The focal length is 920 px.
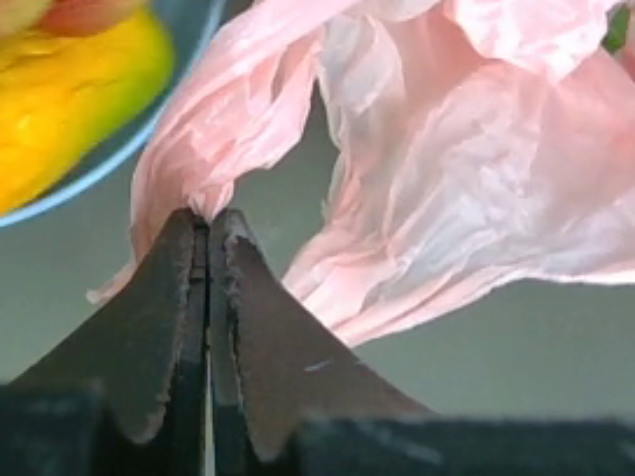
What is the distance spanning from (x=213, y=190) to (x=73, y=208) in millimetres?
171

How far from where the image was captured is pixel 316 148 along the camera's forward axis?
32.8 centimetres

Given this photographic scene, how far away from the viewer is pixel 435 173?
20.2 cm

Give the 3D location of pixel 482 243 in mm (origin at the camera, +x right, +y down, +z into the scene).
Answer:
(36, 1, 209)

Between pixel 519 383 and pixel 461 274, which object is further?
pixel 519 383

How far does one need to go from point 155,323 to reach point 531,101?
0.14 metres

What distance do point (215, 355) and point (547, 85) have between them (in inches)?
5.75

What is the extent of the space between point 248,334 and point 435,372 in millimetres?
265

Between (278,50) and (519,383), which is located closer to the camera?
(278,50)

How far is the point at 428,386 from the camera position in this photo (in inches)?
13.97

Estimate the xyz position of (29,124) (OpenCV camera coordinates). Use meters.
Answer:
(-0.073, -0.028, 0.222)

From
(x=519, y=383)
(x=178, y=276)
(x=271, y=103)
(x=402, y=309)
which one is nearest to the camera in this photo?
(x=178, y=276)

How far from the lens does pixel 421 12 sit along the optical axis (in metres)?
0.20

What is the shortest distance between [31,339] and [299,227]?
100 mm

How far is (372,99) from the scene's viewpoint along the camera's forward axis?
0.20 meters

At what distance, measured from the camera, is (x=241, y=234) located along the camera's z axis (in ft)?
0.45

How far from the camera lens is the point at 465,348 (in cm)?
36.1

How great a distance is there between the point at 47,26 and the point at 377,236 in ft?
0.31

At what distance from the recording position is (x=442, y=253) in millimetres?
202

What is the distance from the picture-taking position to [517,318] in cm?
37.0

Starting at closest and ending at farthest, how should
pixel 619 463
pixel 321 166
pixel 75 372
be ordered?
1. pixel 619 463
2. pixel 75 372
3. pixel 321 166

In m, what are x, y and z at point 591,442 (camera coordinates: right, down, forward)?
(0.010, 0.007, 0.037)

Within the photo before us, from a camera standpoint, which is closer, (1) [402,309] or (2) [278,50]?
(2) [278,50]
